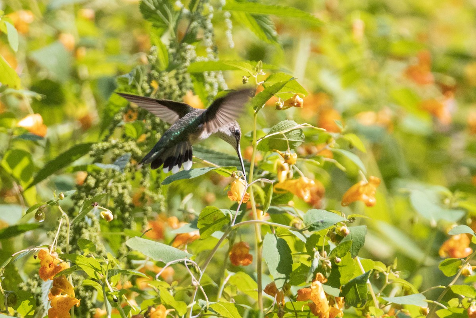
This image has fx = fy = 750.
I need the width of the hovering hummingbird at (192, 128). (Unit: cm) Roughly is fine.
It measures about 4 centimetres.
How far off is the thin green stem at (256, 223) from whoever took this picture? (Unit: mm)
Close to 397 millimetres.
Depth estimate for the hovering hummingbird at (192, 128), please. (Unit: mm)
About 436 millimetres.
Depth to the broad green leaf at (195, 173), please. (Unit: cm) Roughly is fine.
Depth: 40 centimetres.
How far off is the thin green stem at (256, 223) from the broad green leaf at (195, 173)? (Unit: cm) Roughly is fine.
About 4 centimetres apart.
